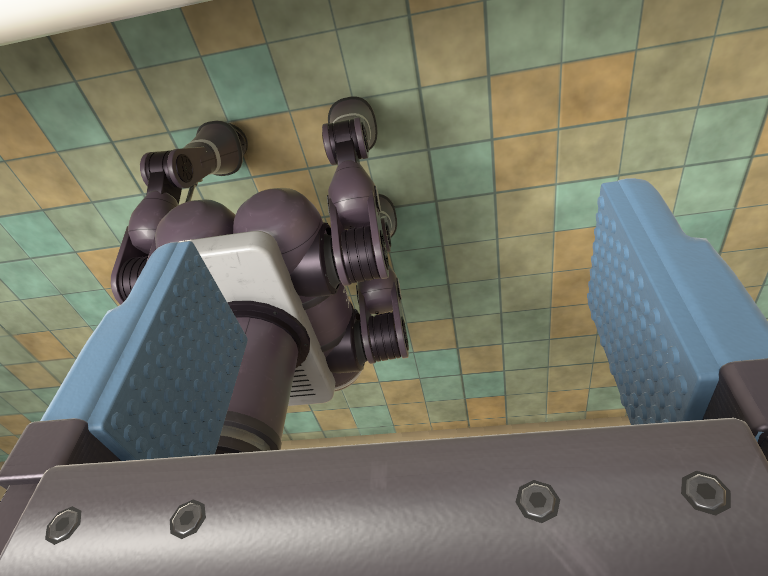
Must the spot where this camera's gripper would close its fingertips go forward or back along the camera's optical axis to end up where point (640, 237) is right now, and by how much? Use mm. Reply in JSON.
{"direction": "back", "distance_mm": 35}

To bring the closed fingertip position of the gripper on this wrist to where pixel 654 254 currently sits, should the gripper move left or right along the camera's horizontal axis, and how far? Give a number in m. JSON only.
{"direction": "right", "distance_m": 0.045}

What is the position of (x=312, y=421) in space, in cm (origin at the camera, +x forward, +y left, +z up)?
(222.6, 30.9, -57.7)

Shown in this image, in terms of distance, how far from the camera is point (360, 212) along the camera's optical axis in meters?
0.905

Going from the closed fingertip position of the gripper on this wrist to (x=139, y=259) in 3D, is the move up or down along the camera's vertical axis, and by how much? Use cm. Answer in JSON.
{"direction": "up", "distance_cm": 4.9}

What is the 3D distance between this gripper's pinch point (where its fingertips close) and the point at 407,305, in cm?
158.2

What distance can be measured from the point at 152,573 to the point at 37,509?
2.2 cm

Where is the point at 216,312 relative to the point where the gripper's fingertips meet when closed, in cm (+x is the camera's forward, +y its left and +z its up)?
(0.1, 4.7, -1.0)

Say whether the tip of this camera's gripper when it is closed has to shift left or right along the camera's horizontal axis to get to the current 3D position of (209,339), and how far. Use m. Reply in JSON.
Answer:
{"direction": "left", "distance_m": 0.047}

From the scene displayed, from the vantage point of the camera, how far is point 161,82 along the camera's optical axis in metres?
1.216

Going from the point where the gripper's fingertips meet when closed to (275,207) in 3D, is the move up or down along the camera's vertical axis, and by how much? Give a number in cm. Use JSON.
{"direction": "up", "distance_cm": 12.6}

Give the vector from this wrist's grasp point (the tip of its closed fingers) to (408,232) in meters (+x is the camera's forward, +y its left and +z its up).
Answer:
(1.369, -0.068, 0.158)

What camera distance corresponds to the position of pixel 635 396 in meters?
0.103

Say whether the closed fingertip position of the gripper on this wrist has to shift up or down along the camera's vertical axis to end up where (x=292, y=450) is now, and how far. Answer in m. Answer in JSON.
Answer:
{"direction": "down", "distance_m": 0.026}

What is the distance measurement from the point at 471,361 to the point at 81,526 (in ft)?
6.196

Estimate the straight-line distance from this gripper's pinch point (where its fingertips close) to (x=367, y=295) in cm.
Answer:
93.2

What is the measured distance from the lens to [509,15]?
109.2 centimetres

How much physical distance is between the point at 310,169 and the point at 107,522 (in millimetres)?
1353

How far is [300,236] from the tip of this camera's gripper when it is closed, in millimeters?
728

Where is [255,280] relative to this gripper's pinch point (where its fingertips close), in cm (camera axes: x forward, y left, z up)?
(69.6, 21.0, 0.8)
